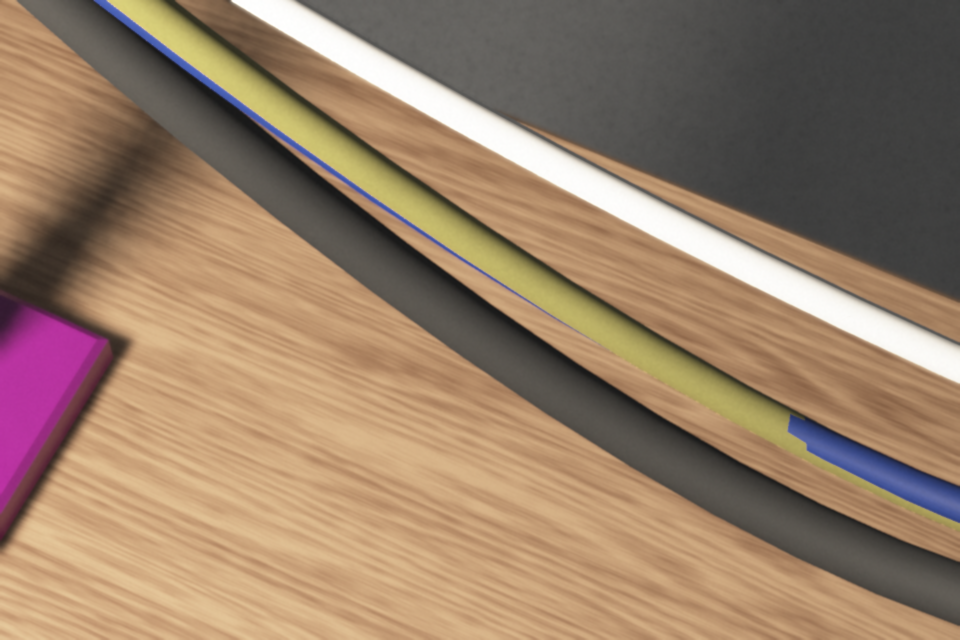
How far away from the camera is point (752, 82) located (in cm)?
185.0

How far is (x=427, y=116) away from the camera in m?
0.871

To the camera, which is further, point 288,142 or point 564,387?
point 564,387

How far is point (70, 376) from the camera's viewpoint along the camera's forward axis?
821 millimetres

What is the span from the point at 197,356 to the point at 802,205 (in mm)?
1011

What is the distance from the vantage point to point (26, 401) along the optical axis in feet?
2.685

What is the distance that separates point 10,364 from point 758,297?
198 mm

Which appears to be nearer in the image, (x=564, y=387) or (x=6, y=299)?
(x=564, y=387)

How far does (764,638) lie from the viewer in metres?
0.803

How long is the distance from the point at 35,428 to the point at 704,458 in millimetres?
248

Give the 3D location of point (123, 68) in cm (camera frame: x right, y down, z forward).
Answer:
(-6.6, -4.7, 58.7)

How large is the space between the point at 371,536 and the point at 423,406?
0.128 ft

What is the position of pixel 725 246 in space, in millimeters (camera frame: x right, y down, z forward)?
(42, -13, 540)

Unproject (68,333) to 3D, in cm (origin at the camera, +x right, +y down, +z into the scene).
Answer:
(-10.7, 0.4, 82.7)

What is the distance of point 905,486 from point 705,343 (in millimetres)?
257

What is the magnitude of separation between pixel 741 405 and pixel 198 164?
309 millimetres

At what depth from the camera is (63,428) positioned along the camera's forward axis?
2.705 ft

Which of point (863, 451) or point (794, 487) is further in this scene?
point (794, 487)

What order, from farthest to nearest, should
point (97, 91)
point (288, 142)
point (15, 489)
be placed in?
point (97, 91) > point (15, 489) > point (288, 142)

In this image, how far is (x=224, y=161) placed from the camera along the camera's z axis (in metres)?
0.598

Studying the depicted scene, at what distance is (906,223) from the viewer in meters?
1.808

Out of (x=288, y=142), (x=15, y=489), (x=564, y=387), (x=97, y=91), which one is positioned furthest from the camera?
(x=97, y=91)

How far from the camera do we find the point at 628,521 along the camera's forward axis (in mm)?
817
